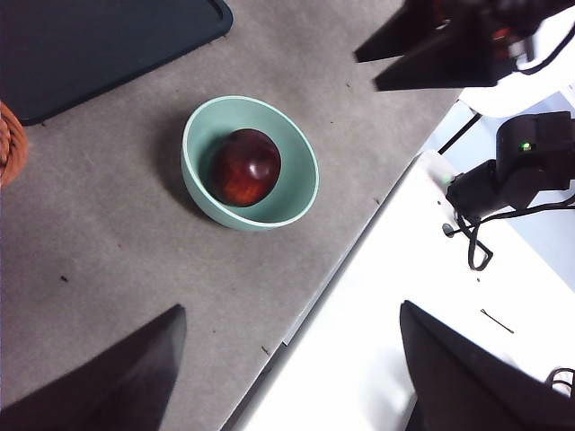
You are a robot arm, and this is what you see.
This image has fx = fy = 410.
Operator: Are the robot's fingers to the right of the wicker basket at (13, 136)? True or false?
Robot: True
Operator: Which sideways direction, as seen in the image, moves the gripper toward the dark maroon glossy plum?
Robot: left
